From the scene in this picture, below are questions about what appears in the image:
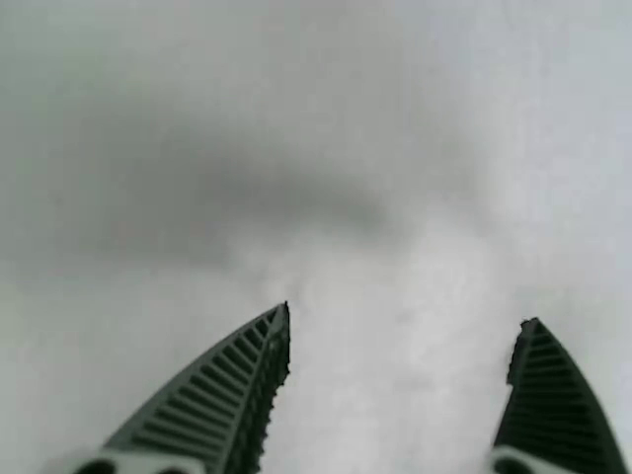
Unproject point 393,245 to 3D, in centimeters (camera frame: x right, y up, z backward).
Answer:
(2.7, -0.2, -15.9)

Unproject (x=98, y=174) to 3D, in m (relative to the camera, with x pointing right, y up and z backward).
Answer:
(-0.070, 0.021, -0.143)

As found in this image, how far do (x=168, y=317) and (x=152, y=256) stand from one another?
21 millimetres

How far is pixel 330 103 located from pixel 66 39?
85mm

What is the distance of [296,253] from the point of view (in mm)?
154

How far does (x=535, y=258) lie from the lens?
0.547 ft

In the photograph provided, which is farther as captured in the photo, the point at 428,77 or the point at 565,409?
the point at 428,77

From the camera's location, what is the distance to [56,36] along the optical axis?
5.46 inches

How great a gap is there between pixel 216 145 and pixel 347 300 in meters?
0.07

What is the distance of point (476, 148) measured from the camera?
15.6 cm

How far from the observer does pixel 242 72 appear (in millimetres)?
144

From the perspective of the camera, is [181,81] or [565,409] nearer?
[565,409]

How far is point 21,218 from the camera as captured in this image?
0.463 feet

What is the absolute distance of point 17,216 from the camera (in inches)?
5.55

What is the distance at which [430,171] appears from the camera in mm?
158

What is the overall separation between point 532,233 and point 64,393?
0.565 feet

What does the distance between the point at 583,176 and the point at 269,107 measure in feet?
0.38

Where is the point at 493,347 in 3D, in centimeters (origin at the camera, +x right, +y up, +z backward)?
(6.6, -4.0, -16.7)

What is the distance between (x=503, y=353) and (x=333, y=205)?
0.09 metres

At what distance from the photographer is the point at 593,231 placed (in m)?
0.17

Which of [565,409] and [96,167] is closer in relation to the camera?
[565,409]
